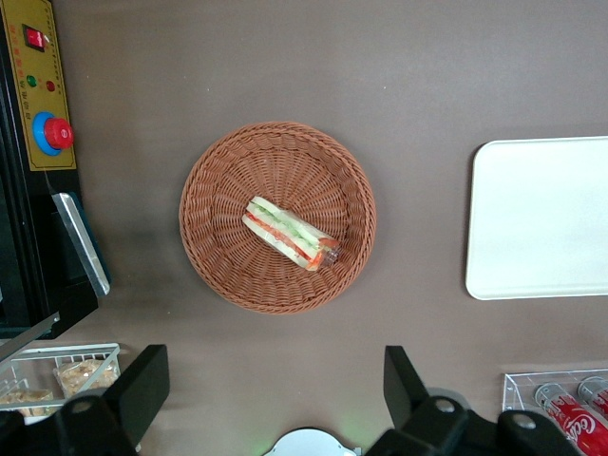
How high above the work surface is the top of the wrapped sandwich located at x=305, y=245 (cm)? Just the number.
12.8

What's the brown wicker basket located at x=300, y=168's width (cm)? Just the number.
29.0

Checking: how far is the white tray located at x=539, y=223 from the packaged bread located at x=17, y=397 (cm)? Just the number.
94.2

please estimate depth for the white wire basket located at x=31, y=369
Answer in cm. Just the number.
67.1

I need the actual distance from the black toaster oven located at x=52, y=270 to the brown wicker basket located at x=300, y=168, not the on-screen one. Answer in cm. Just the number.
37.7

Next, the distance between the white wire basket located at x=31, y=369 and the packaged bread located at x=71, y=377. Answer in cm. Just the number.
9.8

